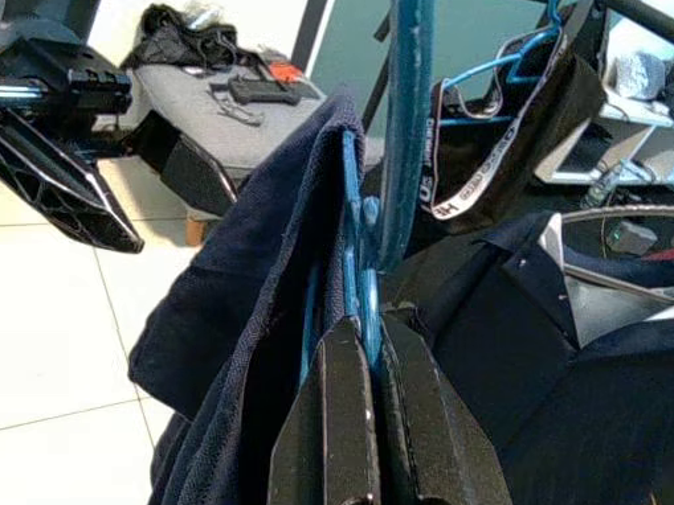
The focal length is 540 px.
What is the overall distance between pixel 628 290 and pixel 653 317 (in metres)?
0.03

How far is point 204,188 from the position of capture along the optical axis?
24.7cm

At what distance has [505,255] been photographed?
53.0 cm

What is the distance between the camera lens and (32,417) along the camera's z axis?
0.95 m

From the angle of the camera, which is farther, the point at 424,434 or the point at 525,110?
the point at 525,110

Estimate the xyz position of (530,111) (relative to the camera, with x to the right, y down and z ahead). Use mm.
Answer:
(229, -167, 646)

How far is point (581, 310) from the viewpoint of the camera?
1.710 ft

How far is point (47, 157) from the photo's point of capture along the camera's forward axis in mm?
192

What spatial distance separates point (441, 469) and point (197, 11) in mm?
1641

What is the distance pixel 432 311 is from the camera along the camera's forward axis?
58.5 centimetres

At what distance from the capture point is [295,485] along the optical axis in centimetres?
6.7

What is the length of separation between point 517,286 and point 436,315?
94 millimetres

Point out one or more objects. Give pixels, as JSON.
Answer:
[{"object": "blue wire", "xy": [405, 107]}]

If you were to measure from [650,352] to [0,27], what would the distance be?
1.760 ft

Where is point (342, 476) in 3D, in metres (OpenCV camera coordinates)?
(0.001, 0.027, 0.065)

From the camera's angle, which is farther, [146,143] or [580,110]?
[580,110]

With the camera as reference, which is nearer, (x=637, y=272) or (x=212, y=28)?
(x=637, y=272)

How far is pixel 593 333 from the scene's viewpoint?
0.52 metres
